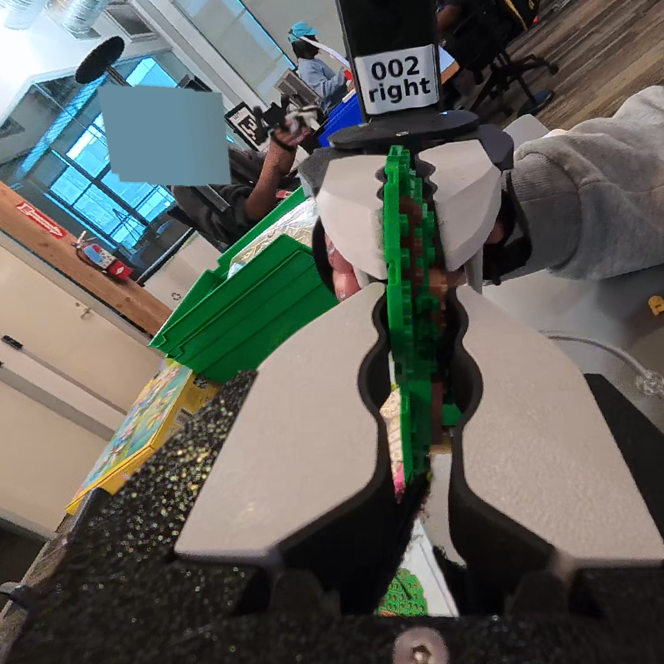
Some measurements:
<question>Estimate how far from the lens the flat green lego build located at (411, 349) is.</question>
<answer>11.2 centimeters</answer>
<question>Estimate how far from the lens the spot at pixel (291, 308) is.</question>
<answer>63.8 centimeters</answer>
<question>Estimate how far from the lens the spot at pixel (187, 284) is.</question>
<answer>488.9 centimeters</answer>
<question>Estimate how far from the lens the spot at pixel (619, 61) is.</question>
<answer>227.3 centimeters</answer>
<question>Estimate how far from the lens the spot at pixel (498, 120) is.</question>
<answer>295.4 centimeters</answer>
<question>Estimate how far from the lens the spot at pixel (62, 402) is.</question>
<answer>445.9 centimeters</answer>
